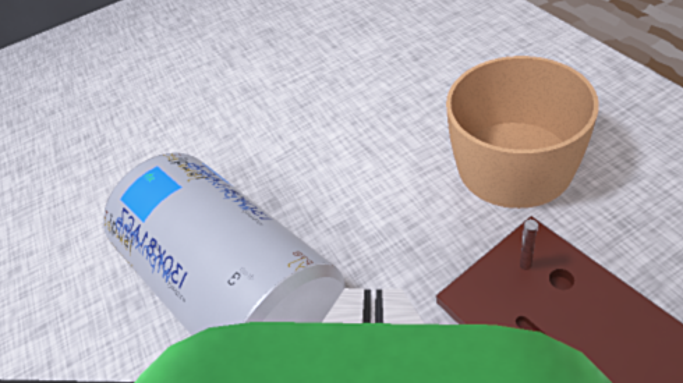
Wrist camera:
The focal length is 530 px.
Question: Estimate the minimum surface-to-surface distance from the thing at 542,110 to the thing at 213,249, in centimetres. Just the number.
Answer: 9.3

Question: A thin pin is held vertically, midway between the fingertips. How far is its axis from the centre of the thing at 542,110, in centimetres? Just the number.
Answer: 16.9

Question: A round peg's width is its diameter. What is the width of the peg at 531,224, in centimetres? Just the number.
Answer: 0.6

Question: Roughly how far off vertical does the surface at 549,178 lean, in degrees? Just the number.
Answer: 6

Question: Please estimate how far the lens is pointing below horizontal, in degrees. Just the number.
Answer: 49

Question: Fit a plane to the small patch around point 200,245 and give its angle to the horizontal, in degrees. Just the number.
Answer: 11

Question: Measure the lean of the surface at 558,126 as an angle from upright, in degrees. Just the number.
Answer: 9

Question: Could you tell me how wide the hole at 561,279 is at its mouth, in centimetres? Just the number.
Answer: 1.2

